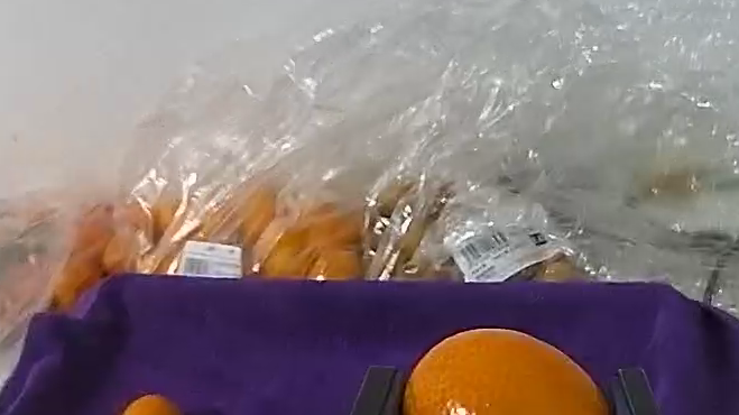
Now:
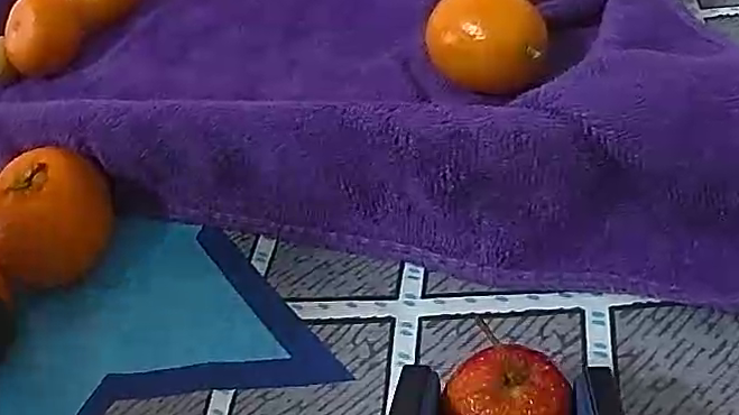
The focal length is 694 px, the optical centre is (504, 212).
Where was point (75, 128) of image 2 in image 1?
out of view
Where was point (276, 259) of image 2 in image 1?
out of view
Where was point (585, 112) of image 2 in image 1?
out of view
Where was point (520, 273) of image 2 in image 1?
out of view
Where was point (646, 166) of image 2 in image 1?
out of view
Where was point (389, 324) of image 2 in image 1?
out of view
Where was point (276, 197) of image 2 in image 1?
out of view
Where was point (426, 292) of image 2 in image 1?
out of view
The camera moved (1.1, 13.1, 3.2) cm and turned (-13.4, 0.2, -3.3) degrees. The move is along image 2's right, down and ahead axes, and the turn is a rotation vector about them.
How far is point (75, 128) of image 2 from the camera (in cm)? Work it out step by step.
Match in image 1: out of view, so can't triangulate
Depth ≈ 17.2 cm
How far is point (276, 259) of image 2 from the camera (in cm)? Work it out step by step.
Match in image 1: out of view, so can't triangulate
Depth ≈ 17.4 cm
